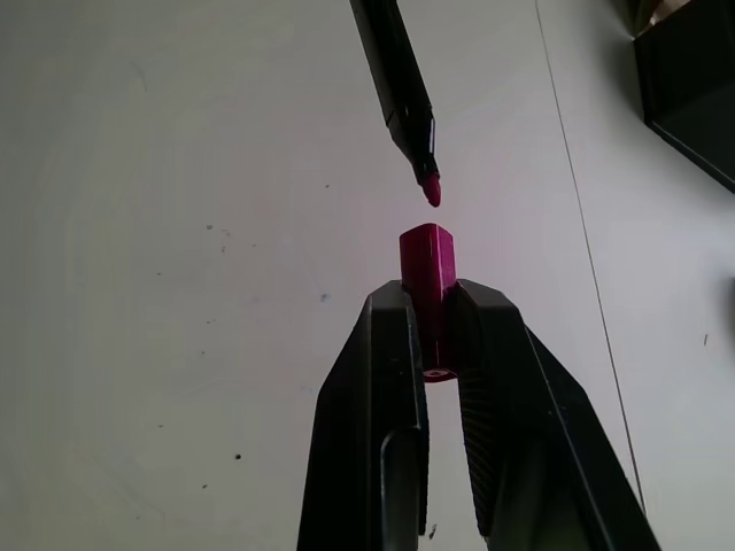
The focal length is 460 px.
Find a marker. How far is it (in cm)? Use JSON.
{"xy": [395, 86], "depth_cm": 10.1}
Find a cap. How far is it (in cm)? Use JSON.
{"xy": [428, 269], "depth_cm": 9.7}
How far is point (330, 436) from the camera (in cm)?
6.1
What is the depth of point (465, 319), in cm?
8.3
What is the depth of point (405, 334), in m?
0.07
